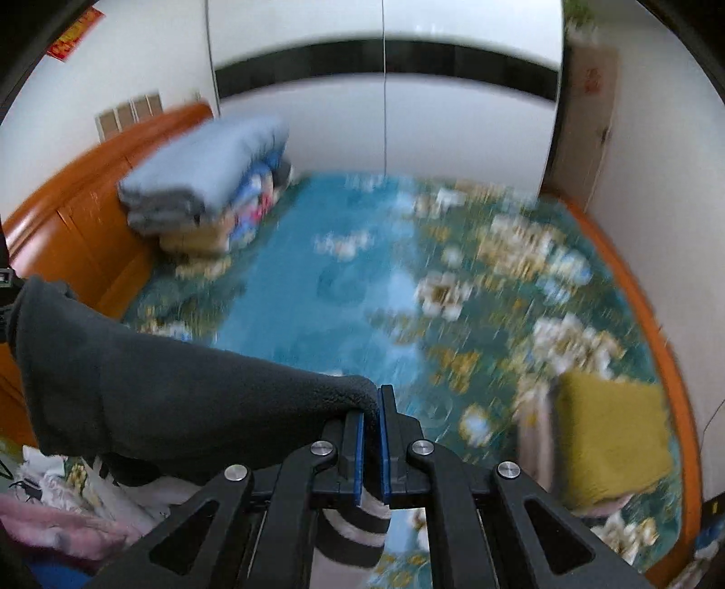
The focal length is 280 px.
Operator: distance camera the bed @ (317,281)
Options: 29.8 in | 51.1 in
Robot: 29.8 in
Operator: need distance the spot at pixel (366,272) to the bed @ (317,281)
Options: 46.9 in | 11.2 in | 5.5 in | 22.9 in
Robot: 5.5 in
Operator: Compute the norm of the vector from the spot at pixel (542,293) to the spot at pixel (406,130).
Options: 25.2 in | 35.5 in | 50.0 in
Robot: 35.5 in
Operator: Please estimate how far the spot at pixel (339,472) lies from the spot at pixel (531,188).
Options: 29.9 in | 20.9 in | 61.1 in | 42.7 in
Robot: 61.1 in
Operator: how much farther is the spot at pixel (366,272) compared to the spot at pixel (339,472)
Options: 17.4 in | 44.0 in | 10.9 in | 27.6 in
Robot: 27.6 in
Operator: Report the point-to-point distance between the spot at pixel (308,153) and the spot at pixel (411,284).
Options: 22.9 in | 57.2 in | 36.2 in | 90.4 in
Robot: 36.2 in
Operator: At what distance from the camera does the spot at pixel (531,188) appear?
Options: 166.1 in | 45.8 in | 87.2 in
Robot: 45.8 in
